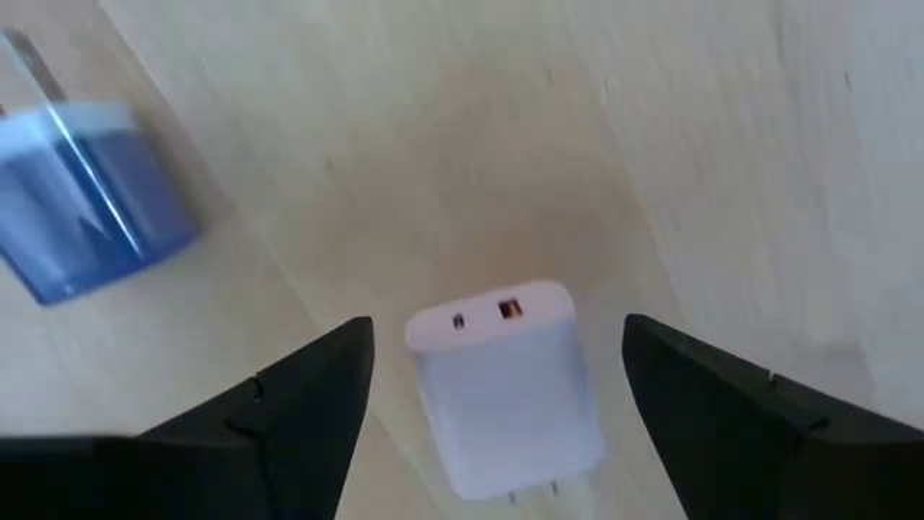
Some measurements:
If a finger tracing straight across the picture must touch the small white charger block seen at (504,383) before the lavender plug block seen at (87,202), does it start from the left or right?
right
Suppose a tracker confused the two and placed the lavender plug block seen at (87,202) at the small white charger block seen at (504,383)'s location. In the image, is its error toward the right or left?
right
